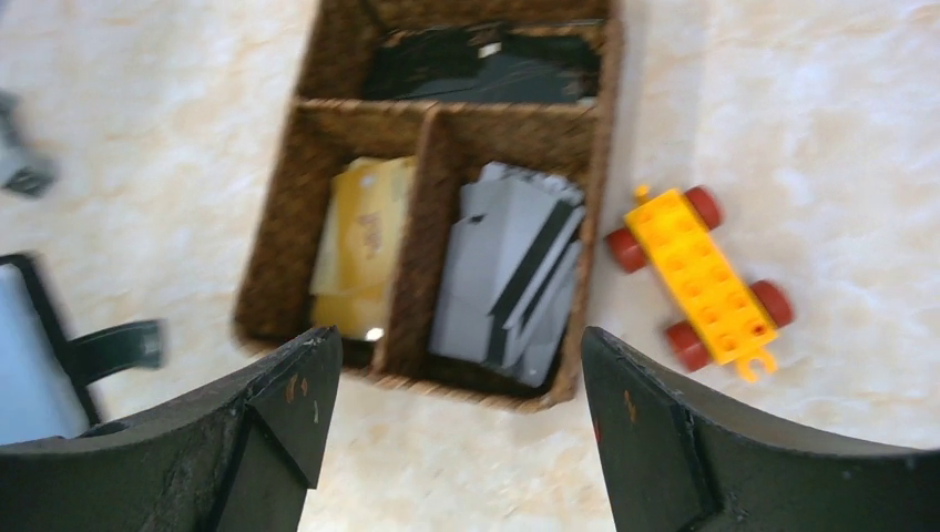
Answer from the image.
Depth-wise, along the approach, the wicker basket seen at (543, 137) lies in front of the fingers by 15.5 cm.
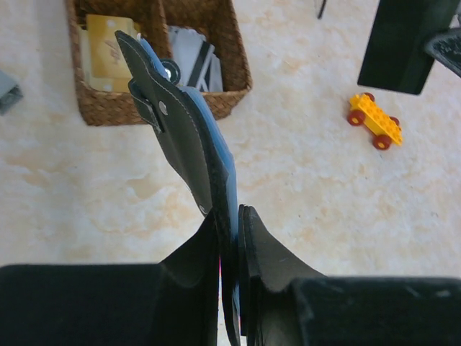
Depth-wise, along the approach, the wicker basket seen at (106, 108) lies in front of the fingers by 18.0 cm.
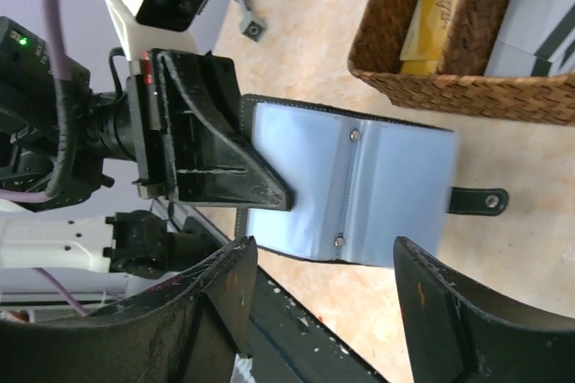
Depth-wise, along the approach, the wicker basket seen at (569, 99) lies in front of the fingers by 9.9 cm.
